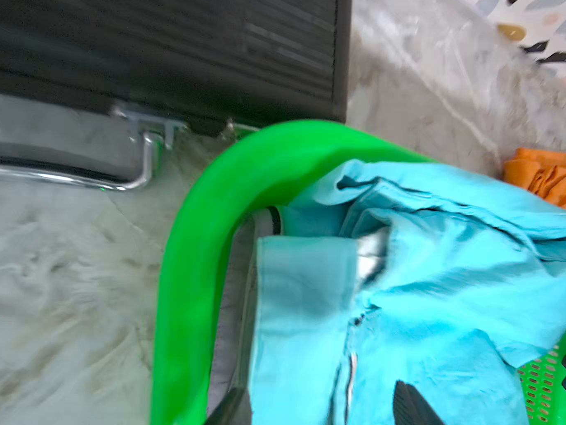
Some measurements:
### Sideways distance, fingertips to the teal cloth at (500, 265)? Round it.
Roughly 12 cm to the right for the teal cloth.

### How far ahead of the fingertips is the teal cloth, measured along the gripper's pointing direction? Round it.
Around 10 cm forward.

